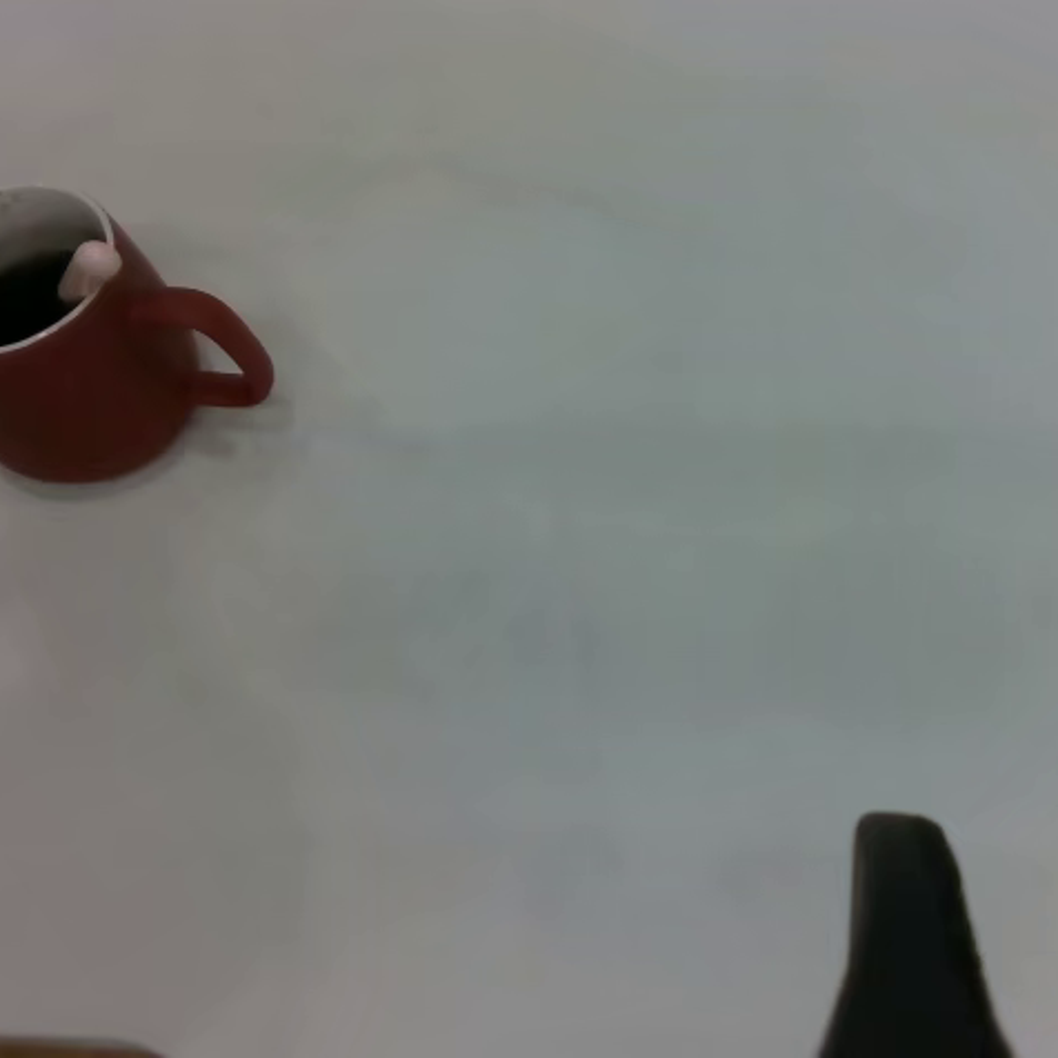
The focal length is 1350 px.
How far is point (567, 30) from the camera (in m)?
0.675
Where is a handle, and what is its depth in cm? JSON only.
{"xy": [181, 307], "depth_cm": 51.5}
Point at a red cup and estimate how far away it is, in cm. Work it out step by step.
Location: (76, 403)
Opposite edges: (122, 227), (122, 474)
Size in the image = 474 - 227 = 247 px
Real size ≈ 10.1 cm
Distance = focal length · real size / size in the image = 1350 · 10.1 / 247 = 55.2 cm
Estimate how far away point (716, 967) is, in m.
0.455
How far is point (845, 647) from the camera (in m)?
0.512
